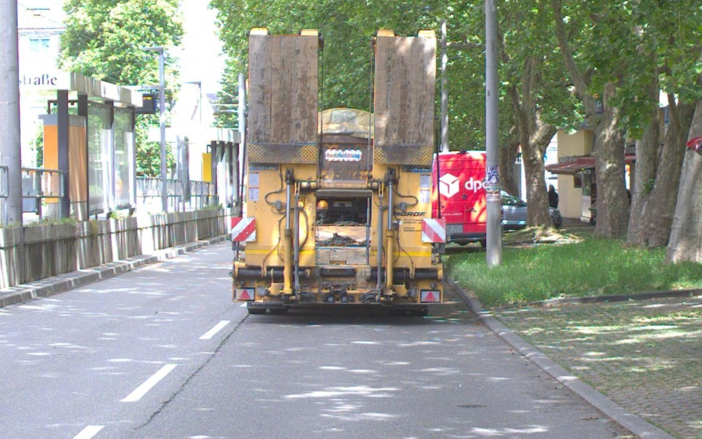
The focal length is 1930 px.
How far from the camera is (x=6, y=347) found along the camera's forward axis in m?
19.0

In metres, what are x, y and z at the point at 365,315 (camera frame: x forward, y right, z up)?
(24.70, 0.18, -1.23)

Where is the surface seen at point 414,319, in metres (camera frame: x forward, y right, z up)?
(24.36, 0.81, -1.25)

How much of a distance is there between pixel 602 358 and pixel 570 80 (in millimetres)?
37726

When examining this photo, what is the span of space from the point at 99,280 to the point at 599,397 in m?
18.5

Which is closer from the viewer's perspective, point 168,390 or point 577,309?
point 168,390

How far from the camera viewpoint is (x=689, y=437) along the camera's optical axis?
1227 cm

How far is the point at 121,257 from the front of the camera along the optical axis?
3750 cm

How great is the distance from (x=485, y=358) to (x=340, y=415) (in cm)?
486

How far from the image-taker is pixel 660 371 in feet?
53.9

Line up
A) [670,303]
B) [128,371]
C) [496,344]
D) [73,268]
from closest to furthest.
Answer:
[128,371] < [496,344] < [670,303] < [73,268]

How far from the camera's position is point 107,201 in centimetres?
3652

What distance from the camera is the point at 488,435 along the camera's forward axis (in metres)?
12.7

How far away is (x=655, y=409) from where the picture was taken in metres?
13.9

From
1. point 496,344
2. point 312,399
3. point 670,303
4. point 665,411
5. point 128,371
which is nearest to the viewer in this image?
point 665,411

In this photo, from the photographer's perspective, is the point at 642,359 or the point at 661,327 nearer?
the point at 642,359

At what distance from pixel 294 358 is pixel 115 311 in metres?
7.03

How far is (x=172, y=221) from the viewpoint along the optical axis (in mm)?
45835

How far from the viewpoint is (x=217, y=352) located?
18.9 m

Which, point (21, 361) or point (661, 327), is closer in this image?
point (21, 361)

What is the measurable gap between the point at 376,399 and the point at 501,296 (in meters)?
11.7

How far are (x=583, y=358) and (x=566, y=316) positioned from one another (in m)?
5.87

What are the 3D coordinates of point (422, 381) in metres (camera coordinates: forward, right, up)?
(16.23, 0.61, -1.35)
